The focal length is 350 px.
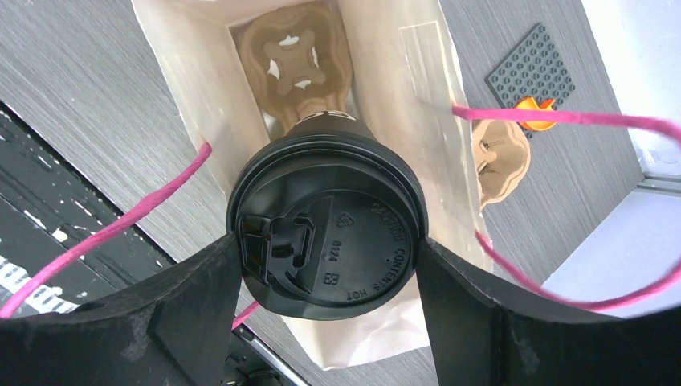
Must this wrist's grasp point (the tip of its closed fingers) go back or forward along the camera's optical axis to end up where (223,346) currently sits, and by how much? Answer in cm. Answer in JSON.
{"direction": "back", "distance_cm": 3.2}

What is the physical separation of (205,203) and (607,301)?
2.065ft

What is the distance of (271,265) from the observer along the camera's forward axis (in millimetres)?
141

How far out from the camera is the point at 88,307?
0.228 feet

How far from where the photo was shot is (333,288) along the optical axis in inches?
5.90

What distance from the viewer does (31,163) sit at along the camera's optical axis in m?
0.347

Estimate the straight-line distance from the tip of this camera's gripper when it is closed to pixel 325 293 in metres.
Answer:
0.024

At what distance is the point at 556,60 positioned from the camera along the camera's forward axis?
53.9 cm

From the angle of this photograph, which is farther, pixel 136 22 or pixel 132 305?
pixel 136 22

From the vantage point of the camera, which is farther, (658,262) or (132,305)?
(658,262)

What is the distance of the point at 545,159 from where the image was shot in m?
0.579

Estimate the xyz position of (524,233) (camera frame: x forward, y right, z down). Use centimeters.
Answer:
(59.3, 32.4, 6.2)

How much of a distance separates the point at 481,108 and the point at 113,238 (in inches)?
20.30

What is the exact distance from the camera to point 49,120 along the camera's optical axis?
1.136 ft

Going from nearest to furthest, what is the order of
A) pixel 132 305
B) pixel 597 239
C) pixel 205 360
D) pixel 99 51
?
pixel 132 305 < pixel 205 360 < pixel 99 51 < pixel 597 239

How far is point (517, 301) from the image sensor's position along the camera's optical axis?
7.4 cm

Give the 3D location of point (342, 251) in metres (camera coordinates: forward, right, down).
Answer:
(0.142, 0.003, 0.022)

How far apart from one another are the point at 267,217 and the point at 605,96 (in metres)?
0.707

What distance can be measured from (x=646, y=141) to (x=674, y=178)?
90 mm

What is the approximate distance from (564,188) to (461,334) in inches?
25.05

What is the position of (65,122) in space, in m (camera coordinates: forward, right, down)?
(0.351, -0.277, -0.076)

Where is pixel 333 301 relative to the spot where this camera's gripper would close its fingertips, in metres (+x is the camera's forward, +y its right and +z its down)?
(0.004, 0.002, 0.028)

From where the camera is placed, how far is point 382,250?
0.466 ft

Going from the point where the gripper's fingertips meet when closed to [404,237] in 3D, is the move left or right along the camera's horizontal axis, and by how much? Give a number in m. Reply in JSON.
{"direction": "right", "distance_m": 0.030}

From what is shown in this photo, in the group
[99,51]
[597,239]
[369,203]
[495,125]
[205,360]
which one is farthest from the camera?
[597,239]

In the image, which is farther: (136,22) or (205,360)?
(136,22)

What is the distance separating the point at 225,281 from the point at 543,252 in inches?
25.62
